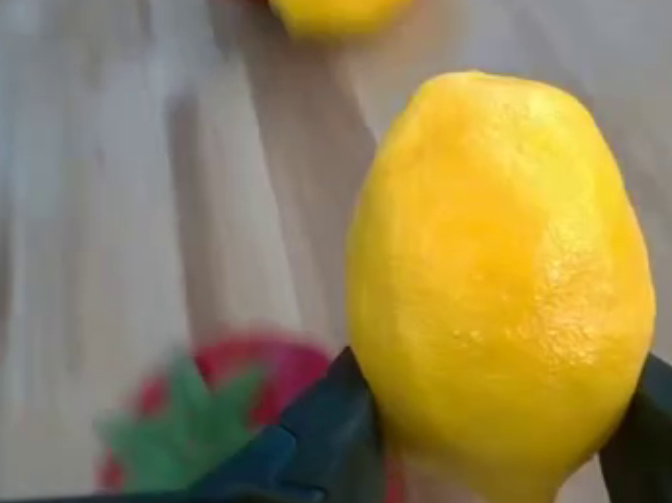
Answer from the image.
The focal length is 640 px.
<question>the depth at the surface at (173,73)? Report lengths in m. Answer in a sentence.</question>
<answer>I'd say 0.314 metres.</answer>
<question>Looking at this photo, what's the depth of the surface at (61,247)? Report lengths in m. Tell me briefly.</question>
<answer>Looks like 0.297 metres.</answer>
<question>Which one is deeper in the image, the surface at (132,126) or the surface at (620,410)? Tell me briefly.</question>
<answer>The surface at (132,126), by depth.</answer>
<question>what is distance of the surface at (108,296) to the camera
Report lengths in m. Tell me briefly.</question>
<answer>Estimated at 0.269 metres.</answer>
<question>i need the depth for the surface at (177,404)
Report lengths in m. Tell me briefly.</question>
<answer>Approximately 0.145 metres.</answer>
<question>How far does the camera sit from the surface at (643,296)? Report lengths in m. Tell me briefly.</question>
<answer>Somewhere near 0.078 metres.</answer>
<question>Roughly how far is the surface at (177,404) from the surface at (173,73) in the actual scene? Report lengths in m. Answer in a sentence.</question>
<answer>I get 0.208 metres.</answer>
